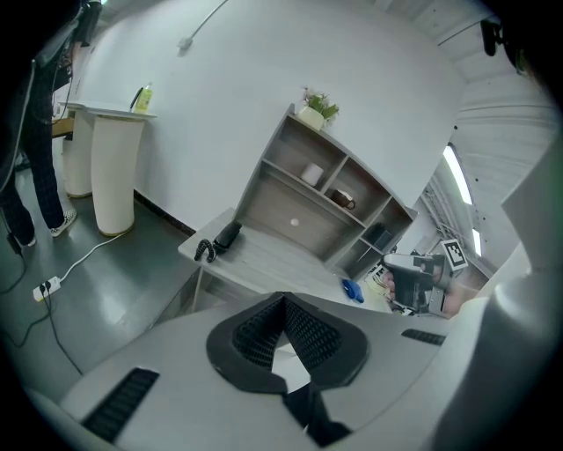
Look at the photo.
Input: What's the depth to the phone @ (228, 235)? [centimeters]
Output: 46.1
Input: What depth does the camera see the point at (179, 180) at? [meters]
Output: 0.754
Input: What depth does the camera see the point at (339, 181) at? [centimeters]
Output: 67.5
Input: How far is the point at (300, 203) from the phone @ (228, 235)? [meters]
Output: 0.443
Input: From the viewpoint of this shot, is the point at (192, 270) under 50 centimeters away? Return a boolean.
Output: False
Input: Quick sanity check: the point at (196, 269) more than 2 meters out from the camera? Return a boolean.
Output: False
